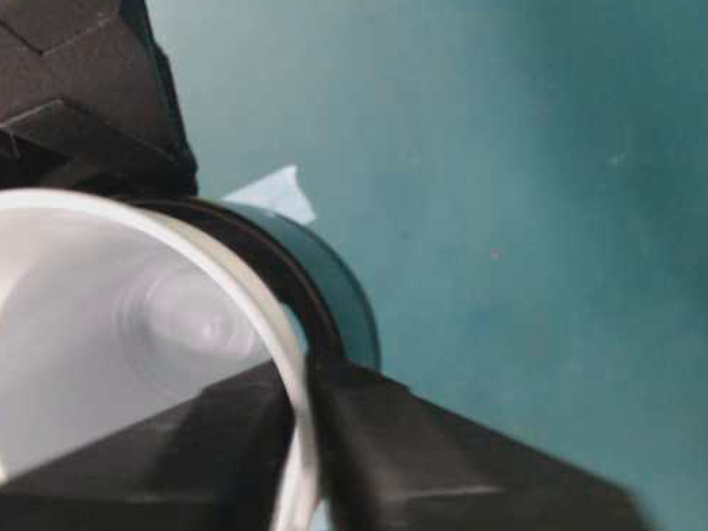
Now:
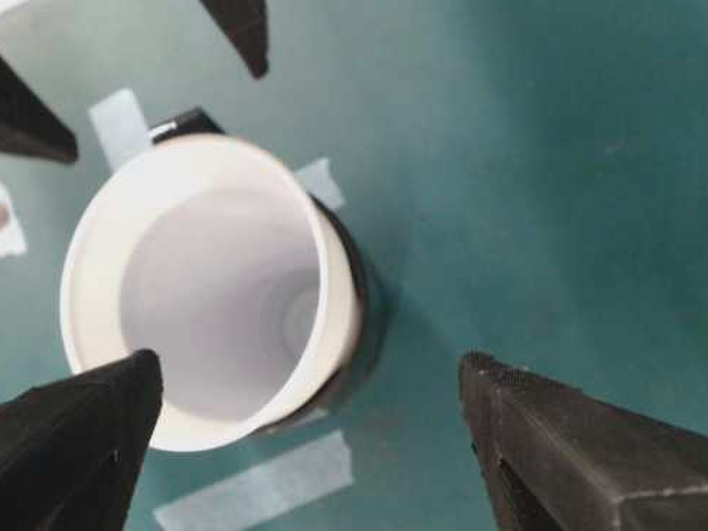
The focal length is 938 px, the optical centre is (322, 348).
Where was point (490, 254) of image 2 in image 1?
[477, 276]
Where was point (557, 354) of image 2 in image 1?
[550, 388]
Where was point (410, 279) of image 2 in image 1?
[386, 303]
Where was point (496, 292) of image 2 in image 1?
[483, 318]
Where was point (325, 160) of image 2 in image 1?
[291, 169]
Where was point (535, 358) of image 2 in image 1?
[525, 393]
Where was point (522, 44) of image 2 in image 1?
[515, 30]
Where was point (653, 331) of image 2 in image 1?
[657, 364]
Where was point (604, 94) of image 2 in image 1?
[608, 91]
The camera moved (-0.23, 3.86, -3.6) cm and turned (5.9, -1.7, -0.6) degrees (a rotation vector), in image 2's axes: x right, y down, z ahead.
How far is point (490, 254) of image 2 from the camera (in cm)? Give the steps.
Same point in image 1: (477, 276)
Lens distortion: small
Without the rotation = (477, 276) rotated by (-5.9, 1.7, 0.6) degrees = (506, 374)
Parallax in y = 374 - 254 = 120 px
Pixels from centre = 374 - 348 = 26 px
Depth = (focal length × move down - pixels from centre × move ahead) / parallax = (938 × 3.86 - 26 × (-3.6)) / 120 = (3620.68 - (-93.6)) / 120 = 3714.28 / 120 = 31.0 cm
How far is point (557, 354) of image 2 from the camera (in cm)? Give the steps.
Same point in image 1: (550, 388)
Lens distortion: small
Without the rotation = (550, 388) rotated by (-5.9, 1.7, 0.6) degrees = (581, 489)
Parallax in y = 489 - 354 = 135 px
Pixels from centre = 489 - 348 = 141 px
Depth = (focal length × move down - pixels from centre × move ahead) / parallax = (938 × 3.86 - 141 × (-3.6)) / 135 = (3620.68 - (-507.6)) / 135 = 4128.28 / 135 = 30.6 cm
